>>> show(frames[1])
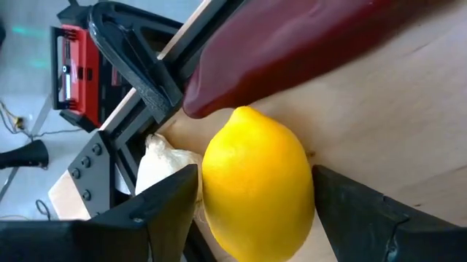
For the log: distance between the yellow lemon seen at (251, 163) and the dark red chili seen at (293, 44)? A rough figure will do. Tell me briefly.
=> roughly 47 millimeters
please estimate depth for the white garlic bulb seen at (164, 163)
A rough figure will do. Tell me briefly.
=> About 122 millimeters.
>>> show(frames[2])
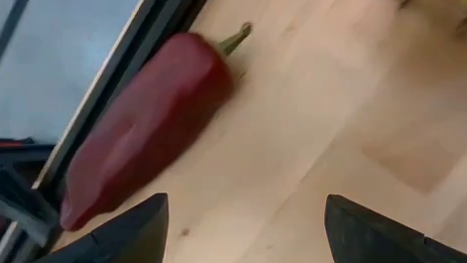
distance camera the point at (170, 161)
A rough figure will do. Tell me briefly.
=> Estimated at 172 millimeters.
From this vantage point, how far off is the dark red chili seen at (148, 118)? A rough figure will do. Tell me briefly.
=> Somewhere near 149 millimeters.
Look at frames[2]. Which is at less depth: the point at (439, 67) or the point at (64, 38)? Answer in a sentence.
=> Pretty sure it's the point at (439, 67).
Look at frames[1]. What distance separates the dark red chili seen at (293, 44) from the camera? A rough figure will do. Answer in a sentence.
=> It's roughly 83 millimeters from the lens.
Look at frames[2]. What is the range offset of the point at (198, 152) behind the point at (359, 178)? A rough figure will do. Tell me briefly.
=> 26 millimeters.
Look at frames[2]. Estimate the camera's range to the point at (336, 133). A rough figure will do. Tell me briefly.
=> Roughly 155 millimeters.
